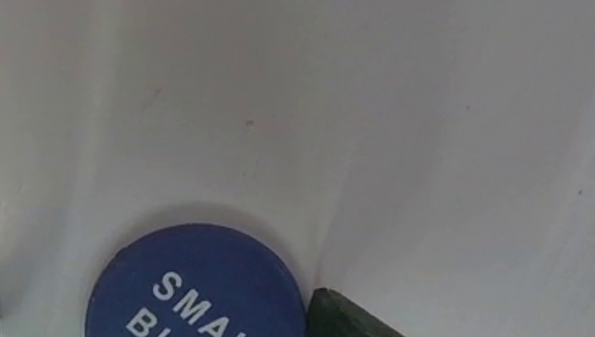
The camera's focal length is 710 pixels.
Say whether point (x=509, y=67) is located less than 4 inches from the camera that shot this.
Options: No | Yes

No

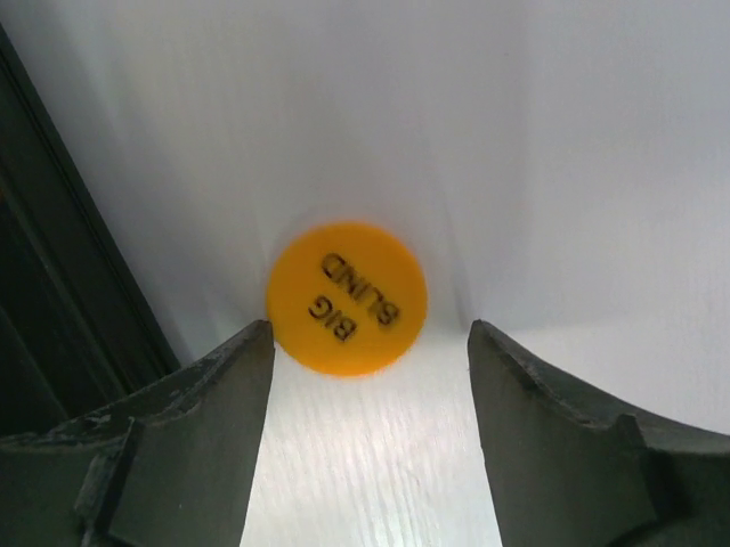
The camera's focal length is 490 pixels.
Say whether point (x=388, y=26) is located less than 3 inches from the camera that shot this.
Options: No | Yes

No

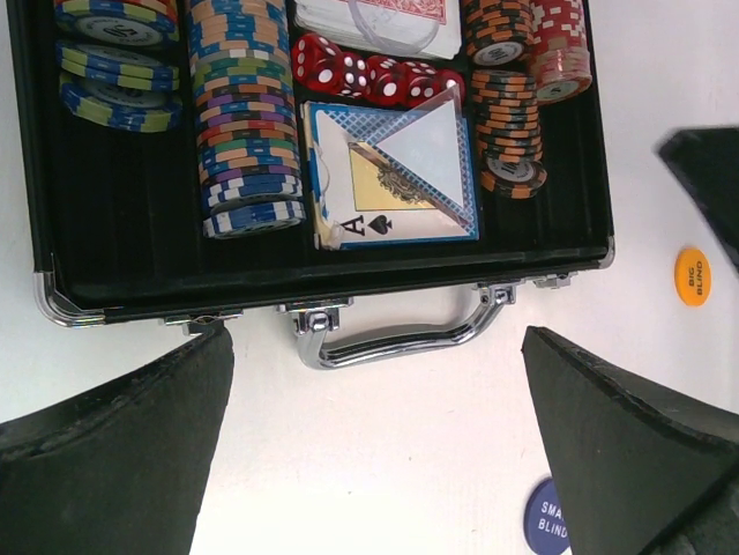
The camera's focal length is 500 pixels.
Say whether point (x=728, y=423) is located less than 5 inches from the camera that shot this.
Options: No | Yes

Yes

